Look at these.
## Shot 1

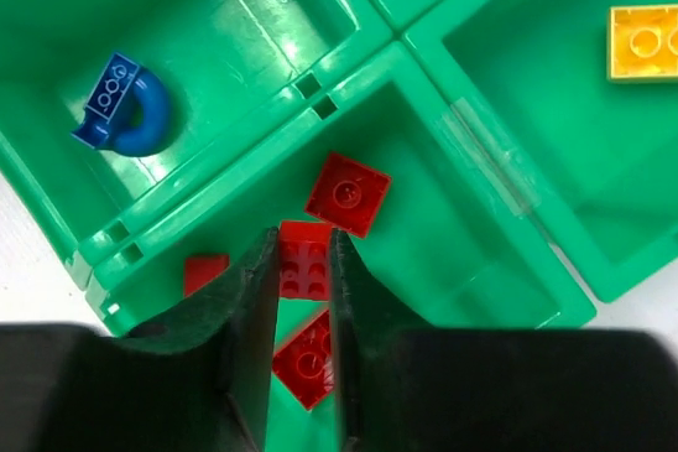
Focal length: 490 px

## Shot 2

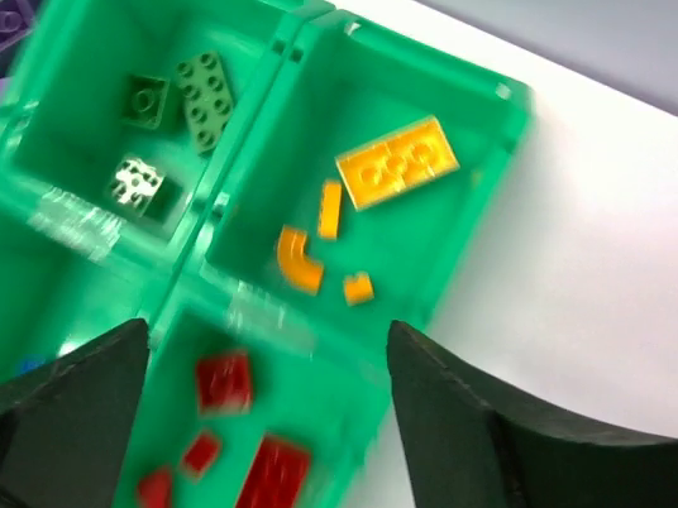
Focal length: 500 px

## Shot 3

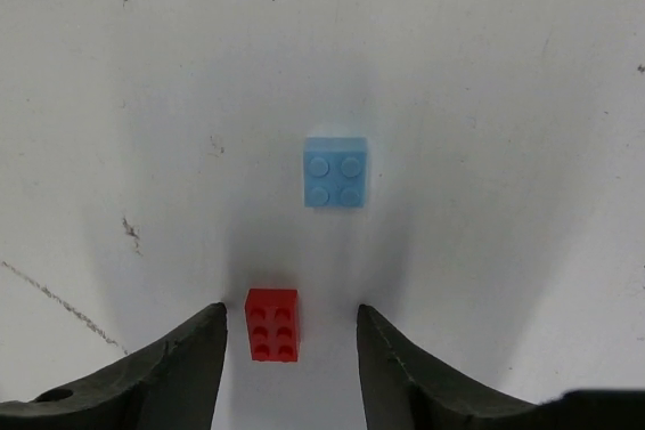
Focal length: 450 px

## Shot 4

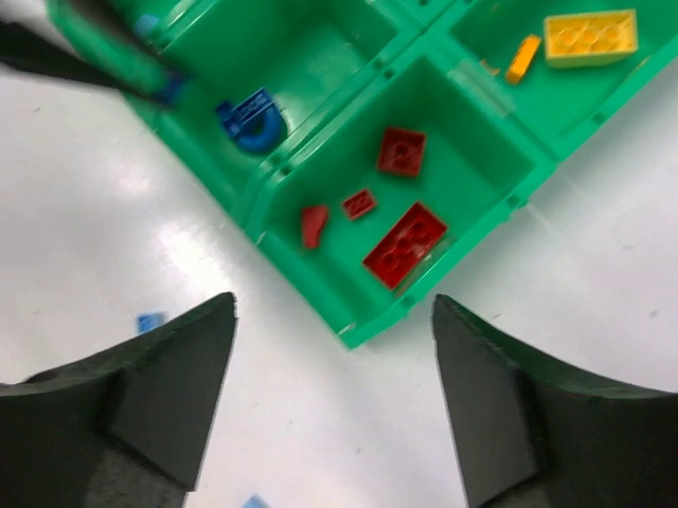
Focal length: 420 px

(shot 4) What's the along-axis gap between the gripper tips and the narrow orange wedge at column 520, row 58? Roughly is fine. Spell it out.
two hundred thirty-seven millimetres
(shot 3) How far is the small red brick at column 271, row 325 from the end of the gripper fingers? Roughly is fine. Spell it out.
seven millimetres
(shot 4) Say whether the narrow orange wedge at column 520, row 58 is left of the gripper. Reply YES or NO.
NO
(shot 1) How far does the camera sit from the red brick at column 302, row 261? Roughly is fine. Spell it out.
one hundred forty-eight millimetres
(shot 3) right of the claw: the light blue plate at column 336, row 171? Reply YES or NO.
YES
